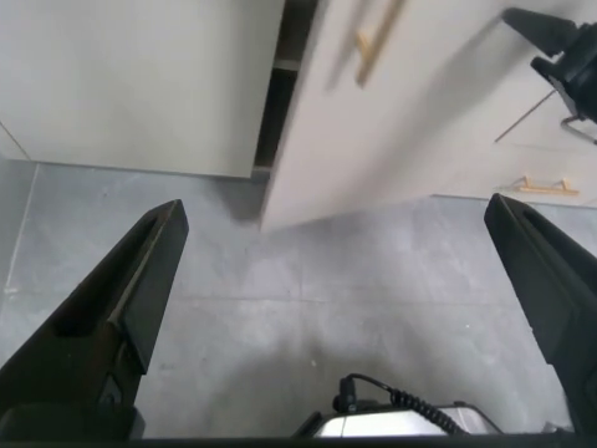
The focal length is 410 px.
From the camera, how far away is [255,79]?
533 millimetres

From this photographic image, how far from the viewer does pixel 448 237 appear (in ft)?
3.17

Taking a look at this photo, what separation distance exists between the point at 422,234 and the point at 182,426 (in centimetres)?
65.3

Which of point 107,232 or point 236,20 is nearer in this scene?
point 236,20

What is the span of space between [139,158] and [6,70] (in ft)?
0.78

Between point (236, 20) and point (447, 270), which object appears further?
point (447, 270)

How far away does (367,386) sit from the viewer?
80.4 centimetres

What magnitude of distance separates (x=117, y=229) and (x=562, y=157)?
88.4 centimetres

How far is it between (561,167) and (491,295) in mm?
334

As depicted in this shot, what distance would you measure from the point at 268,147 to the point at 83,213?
0.40 metres

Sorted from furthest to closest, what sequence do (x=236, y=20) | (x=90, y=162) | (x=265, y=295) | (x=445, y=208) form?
(x=445, y=208) → (x=265, y=295) → (x=90, y=162) → (x=236, y=20)

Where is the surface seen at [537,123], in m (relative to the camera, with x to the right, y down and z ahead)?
(0.376, -0.157, 0.617)

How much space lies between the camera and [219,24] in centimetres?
45.1

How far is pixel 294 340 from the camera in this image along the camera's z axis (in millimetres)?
810

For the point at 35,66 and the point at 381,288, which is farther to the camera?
the point at 381,288

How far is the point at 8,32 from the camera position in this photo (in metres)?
0.46

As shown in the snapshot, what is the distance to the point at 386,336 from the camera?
33.47 inches

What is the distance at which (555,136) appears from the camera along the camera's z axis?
0.66 m

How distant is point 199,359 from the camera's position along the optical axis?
76.4 cm

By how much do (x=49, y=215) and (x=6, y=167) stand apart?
0.410ft

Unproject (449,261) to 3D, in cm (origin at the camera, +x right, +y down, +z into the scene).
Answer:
(35.9, 9.2, 94.4)

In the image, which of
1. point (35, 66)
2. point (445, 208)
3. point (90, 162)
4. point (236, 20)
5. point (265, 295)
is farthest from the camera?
point (445, 208)

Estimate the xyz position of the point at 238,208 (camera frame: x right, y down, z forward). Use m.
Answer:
(-0.133, -0.033, 0.886)
